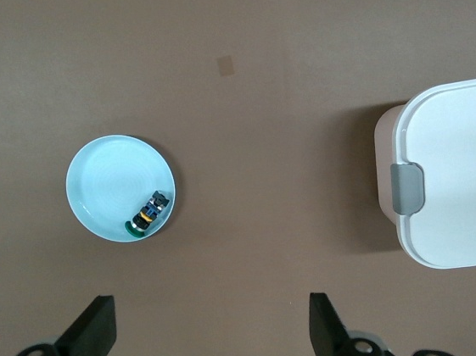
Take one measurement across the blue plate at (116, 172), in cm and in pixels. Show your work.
Real size ~ 18.5 cm
Opposite edges: (66, 189), (175, 189)
Apparent size = 175 - 66 = 109 px
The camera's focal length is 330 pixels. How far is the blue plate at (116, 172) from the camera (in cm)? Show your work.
Distance = focal length * real size / apparent size = 330 * 18.5 / 109 = 56.0 cm
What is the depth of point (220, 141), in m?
0.56
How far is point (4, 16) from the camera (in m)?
0.53
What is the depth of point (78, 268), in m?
0.60
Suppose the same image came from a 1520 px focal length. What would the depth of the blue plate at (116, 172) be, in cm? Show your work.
Distance = focal length * real size / apparent size = 1520 * 18.5 / 109 = 258.0 cm
